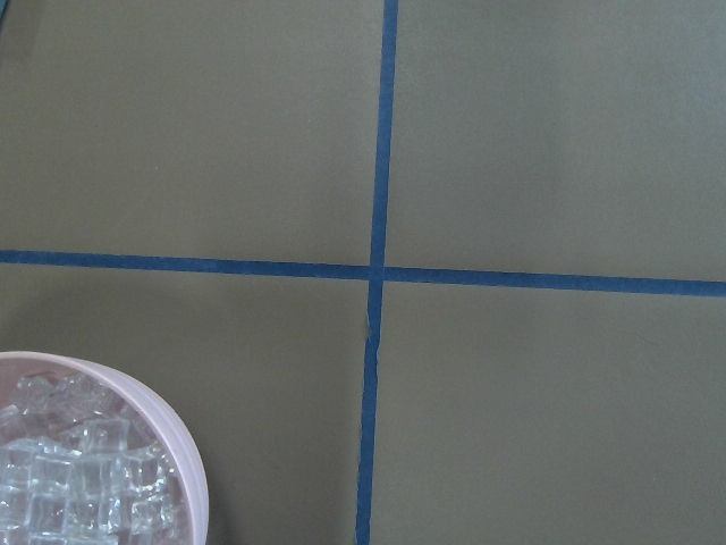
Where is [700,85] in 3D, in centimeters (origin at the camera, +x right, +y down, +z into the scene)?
(23.1, -12.7, 35.9)

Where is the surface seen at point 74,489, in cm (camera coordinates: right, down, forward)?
(-17.6, 13.3, 31.8)

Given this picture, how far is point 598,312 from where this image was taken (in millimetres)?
355

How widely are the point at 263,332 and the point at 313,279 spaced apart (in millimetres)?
51

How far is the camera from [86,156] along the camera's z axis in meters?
0.39

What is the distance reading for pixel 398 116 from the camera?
37.5 cm

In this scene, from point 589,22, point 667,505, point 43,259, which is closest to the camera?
point 667,505

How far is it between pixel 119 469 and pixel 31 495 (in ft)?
0.19

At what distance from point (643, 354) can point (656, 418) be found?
0.04m

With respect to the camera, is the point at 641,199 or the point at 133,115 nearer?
the point at 641,199

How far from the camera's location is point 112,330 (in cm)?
38.3

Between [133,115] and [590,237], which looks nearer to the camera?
[590,237]

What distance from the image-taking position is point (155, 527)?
1.047ft

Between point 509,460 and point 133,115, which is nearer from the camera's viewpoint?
point 509,460

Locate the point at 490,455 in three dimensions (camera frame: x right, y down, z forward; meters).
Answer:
(0.085, 0.125, 0.355)

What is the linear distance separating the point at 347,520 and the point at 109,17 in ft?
1.35

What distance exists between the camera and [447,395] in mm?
360

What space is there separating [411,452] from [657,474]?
0.16 m

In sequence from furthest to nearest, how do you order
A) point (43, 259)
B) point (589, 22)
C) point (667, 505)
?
point (43, 259) → point (589, 22) → point (667, 505)

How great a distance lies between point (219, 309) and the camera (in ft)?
1.24

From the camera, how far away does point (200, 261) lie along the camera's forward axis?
1.250 feet

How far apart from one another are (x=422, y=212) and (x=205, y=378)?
19.4 cm

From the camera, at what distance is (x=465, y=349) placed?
36.1 cm
